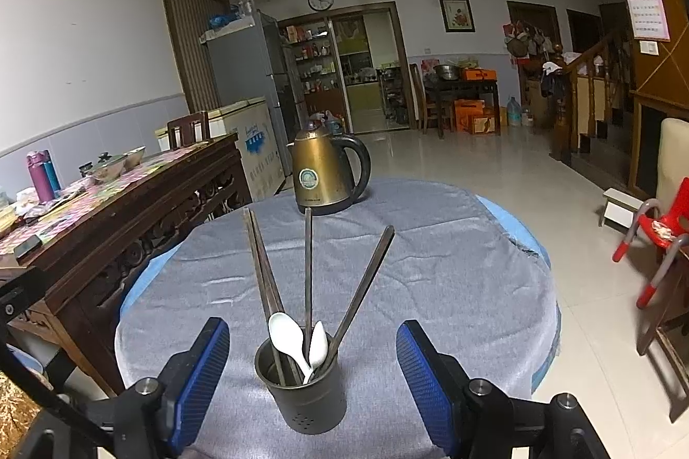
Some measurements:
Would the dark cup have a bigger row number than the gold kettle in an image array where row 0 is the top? Yes.
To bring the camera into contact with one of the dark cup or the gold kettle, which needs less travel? The dark cup.
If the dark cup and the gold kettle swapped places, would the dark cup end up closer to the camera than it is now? No.
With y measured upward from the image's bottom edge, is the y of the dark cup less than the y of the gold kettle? Yes.
